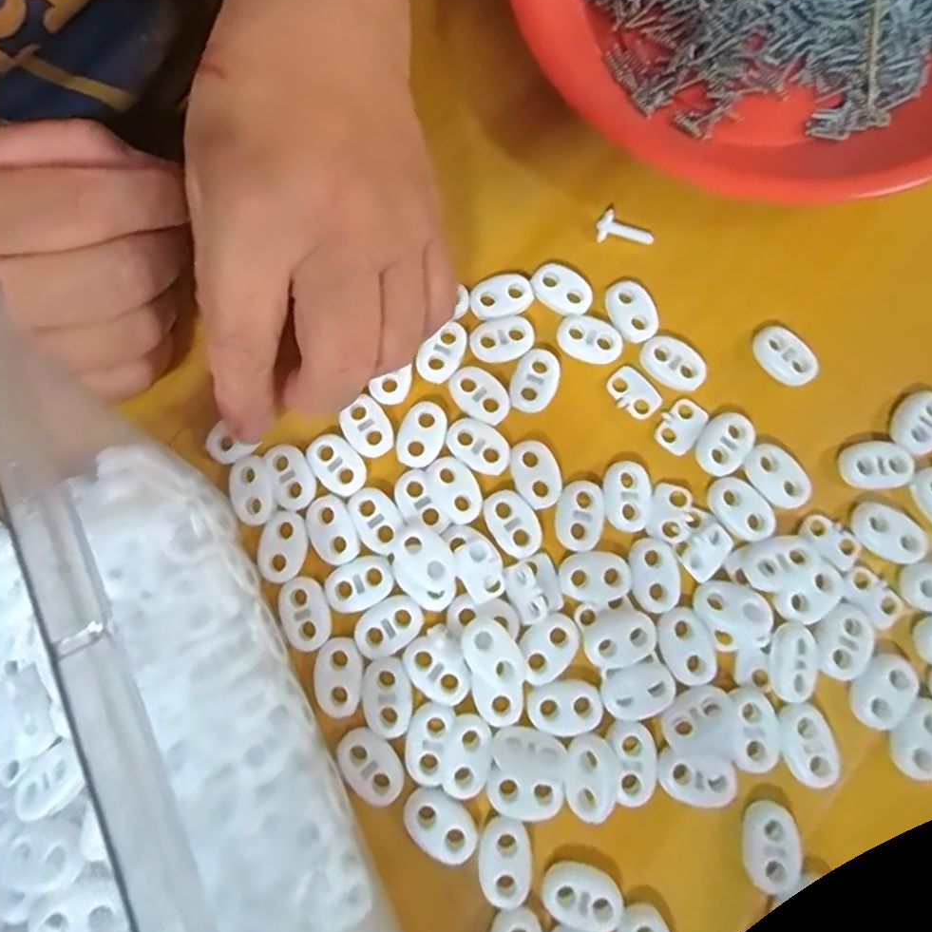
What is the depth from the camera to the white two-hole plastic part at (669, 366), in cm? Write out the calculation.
Edges: (645, 341), (701, 385)
Actual size parallel to the image plane ≈ 2.4 cm
Size in pixels = √((701 - 645)² + (385 - 341)²) = 71 px
Focal length ≈ 640 px
Depth = focal length · actual size / size in pixels = 640 · 2.4 / 71 = 21.6 cm
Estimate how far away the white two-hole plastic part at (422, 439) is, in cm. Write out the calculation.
Edges: (422, 401), (422, 468)
Actual size parallel to the image plane ≈ 2.2 cm
Size in pixels = 468 - 401 = 67 px
Depth = focal length · actual size / size in pixels = 640 · 2.2 / 67 = 21.0 cm
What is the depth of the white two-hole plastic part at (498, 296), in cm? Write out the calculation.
Edges: (469, 301), (532, 290)
Actual size parallel to the image plane ≈ 2.3 cm
Size in pixels = √((532 - 469)² + (301 - 290)²) = 64 px
Depth = focal length · actual size / size in pixels = 640 · 2.3 / 64 = 23.0 cm
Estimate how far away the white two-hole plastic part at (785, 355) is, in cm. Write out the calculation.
Edges: (757, 330), (809, 382)
Actual size parallel to the image plane ≈ 2.5 cm
Size in pixels = √((809 - 757)² + (382 - 330)²) = 74 px
Depth = focal length · actual size / size in pixels = 640 · 2.5 / 74 = 21.6 cm
